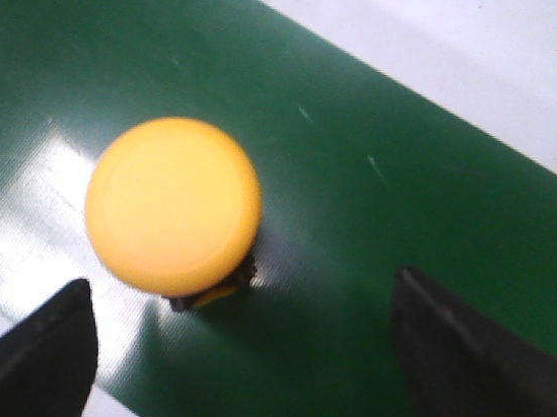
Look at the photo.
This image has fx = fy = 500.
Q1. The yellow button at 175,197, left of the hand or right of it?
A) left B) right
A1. A

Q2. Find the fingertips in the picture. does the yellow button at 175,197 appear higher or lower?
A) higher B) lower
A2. A

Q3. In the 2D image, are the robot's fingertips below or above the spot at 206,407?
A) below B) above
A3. B

